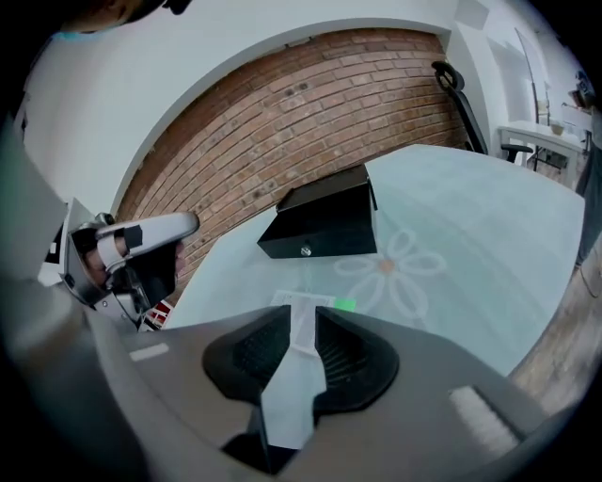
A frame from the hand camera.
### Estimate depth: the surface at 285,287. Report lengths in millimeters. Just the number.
243

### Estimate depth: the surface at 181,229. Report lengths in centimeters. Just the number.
11.7

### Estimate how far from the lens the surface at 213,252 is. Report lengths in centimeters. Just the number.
59.7

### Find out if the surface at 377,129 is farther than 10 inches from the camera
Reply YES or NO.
YES

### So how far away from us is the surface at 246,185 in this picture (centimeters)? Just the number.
68.0

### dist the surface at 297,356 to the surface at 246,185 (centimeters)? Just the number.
73.6

